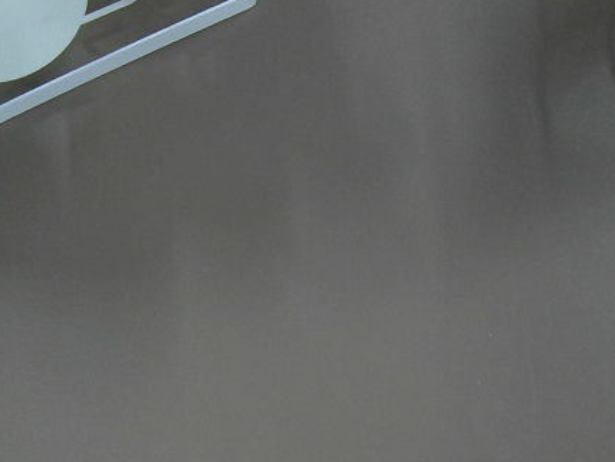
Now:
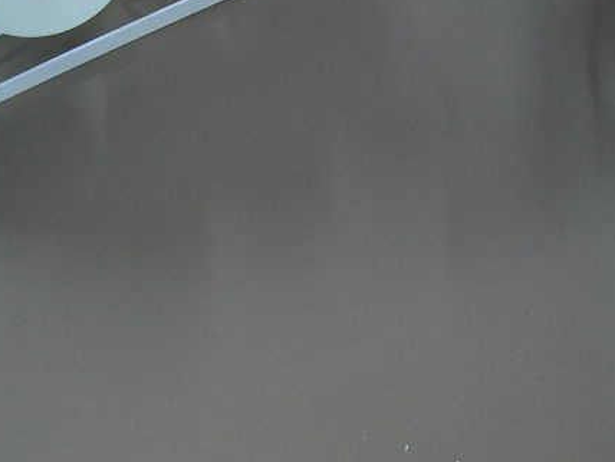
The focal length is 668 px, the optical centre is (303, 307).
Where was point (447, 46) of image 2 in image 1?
[402, 79]
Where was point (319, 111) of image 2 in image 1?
[279, 144]
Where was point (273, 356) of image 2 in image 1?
[239, 383]
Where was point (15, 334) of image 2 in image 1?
out of view
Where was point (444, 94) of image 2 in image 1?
[400, 125]
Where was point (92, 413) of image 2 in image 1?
[60, 445]
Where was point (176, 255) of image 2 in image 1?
[141, 287]
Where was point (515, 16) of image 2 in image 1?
[466, 49]
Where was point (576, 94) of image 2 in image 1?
[527, 123]
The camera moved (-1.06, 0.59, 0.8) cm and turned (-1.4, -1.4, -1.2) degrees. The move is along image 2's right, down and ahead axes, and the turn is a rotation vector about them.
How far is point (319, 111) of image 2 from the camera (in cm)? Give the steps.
Same point in image 1: (279, 144)
Lens distortion: small
Corrected for the turn = (279, 144) rotated by (1.4, 1.4, 1.2) degrees = (299, 126)
Parallax in x = 299 − 319 = -20 px
Pixels from centre = 299 − 303 = -4 px
Depth = (focal length × move right − pixels from centre × move ahead) ÷ parallax = (668 × (-1.06) − (-4) × 0.8) ÷ (-20) = (-708.08 − (-3.2)) ÷ (-20) = -704.88 ÷ (-20) = 35.2 cm
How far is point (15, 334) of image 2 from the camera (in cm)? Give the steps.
Same point in image 1: out of view, so can't triangulate
Depth by eye ≈ 33.3 cm
